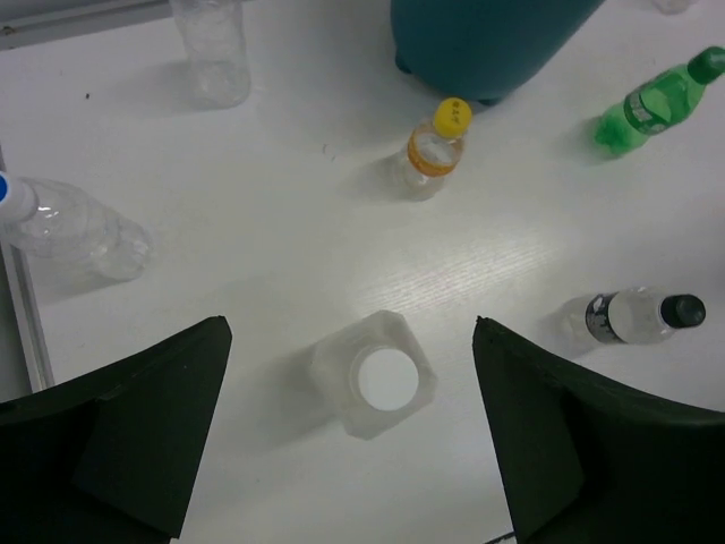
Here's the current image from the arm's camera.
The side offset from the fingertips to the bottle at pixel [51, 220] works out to 22.3 cm left.
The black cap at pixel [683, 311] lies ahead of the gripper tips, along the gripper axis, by 13.3 cm.
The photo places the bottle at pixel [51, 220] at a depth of 32.2 cm.
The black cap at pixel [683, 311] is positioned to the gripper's right.
